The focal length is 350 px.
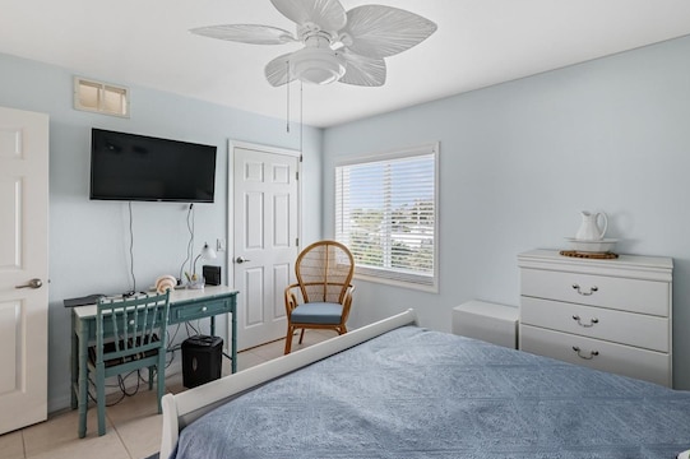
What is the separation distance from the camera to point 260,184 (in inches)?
152

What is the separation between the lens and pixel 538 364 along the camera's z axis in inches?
67.2

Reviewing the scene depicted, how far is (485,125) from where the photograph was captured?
2.98 meters

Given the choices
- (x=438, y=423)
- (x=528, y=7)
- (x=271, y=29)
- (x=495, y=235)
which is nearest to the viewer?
(x=438, y=423)

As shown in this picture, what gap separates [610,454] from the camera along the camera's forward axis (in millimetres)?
1060

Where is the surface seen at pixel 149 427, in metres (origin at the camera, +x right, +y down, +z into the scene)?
(-1.32, 1.34, 2.49)

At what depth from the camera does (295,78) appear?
1.74m

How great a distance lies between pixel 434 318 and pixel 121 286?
278cm

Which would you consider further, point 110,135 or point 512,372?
point 110,135

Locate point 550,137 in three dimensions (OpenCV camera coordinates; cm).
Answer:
(159, -72, 262)

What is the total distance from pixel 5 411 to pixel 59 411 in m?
0.35

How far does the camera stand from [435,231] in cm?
335

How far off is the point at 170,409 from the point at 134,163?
86.0 inches

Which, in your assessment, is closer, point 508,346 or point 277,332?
point 508,346

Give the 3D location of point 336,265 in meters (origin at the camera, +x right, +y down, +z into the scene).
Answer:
(-0.09, 0.41, 4.04)

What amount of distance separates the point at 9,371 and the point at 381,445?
2.64 m

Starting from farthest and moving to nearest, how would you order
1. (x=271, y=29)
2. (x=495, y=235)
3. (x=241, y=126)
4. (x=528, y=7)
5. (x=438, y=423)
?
1. (x=241, y=126)
2. (x=495, y=235)
3. (x=528, y=7)
4. (x=271, y=29)
5. (x=438, y=423)

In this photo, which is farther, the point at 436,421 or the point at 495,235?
the point at 495,235

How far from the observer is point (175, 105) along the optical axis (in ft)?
10.6

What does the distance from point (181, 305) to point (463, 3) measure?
110 inches

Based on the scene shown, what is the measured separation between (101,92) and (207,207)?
1.23m

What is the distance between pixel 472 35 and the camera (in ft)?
6.85

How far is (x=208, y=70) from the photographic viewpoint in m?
2.70
